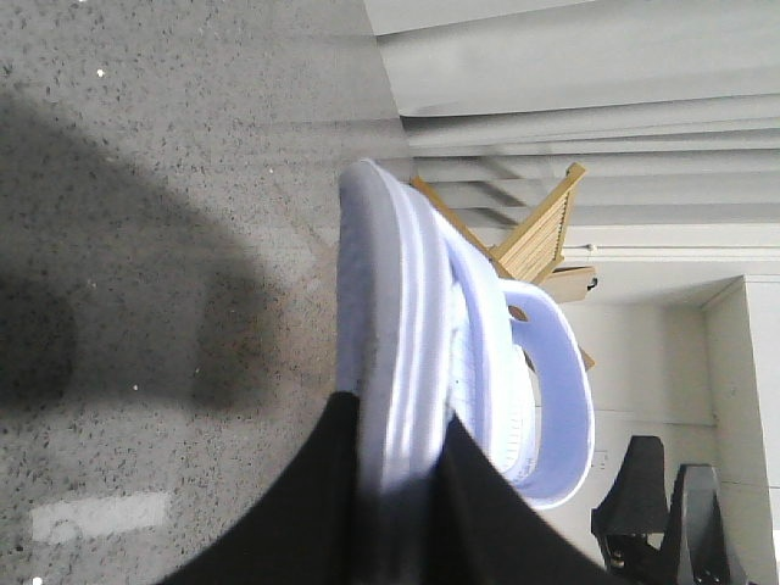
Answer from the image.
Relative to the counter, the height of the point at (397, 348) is 14.6 centimetres.
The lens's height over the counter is 16.4 centimetres.
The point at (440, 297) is 15.2 centimetres above the counter.
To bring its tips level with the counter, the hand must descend 14.1 centimetres.
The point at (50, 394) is 0.0 centimetres above the counter.
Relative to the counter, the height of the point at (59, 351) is 0.0 centimetres.
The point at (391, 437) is 14.7 centimetres above the counter.
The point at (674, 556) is 26.1 centimetres above the counter.
